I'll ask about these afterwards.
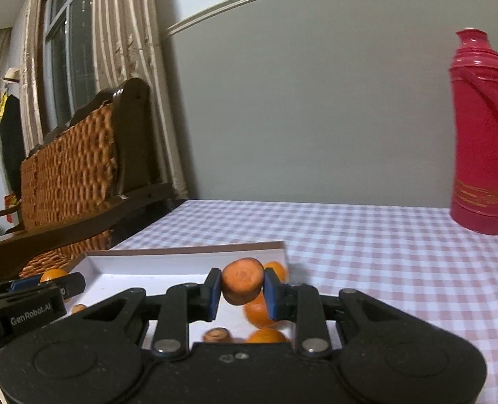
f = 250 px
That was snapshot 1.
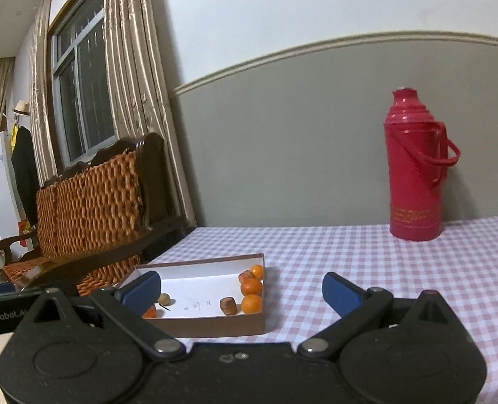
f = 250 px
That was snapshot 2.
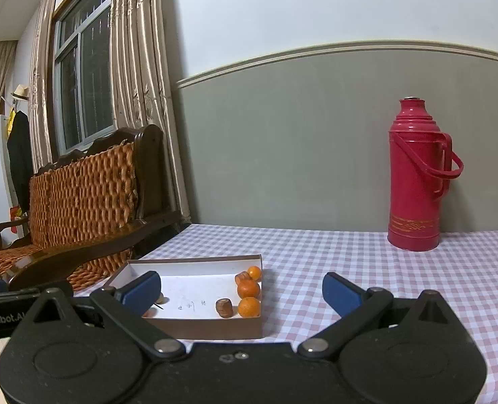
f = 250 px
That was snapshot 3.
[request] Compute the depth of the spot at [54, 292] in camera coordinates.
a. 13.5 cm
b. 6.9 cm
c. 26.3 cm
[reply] b
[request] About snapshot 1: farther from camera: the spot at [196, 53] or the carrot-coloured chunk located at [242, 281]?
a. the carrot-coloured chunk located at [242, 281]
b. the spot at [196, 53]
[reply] b
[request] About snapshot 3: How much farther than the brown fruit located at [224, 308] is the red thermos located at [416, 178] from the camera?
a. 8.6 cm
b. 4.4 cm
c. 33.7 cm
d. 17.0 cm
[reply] a
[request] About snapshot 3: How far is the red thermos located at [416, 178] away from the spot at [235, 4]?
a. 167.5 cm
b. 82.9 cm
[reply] b
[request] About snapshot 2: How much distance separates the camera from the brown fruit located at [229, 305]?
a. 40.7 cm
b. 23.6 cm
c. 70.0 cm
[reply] a
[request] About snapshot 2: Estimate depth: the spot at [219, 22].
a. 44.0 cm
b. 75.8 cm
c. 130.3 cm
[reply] b
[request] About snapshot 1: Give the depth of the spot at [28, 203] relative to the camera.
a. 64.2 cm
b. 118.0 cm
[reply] b
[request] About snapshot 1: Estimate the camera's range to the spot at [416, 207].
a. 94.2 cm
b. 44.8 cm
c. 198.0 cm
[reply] b
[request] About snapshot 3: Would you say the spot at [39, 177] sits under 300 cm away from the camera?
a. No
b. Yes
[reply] b
